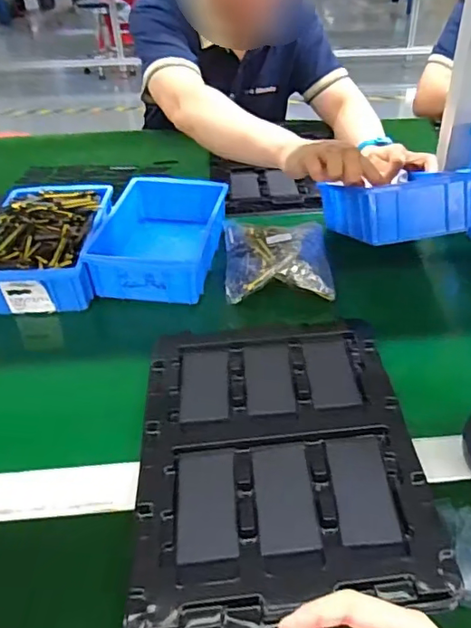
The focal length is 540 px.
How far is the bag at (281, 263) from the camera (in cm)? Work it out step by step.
Opposite edges: (224, 274), (332, 274)
True size ≈ 13.3 cm
Size in the image = 332 - 224 = 108 px
Distance from the camera = focal length * true size / size in the image = 540 * 13.3 / 108 = 66.5 cm
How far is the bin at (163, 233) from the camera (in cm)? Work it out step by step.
Opposite edges: (89, 241), (220, 240)
True size ≈ 17.0 cm
Size in the image = sqrt((220 - 89)^2 + (241 - 240)^2) = 131 px
Distance from the camera = focal length * true size / size in the image = 540 * 17.0 / 131 = 70.1 cm
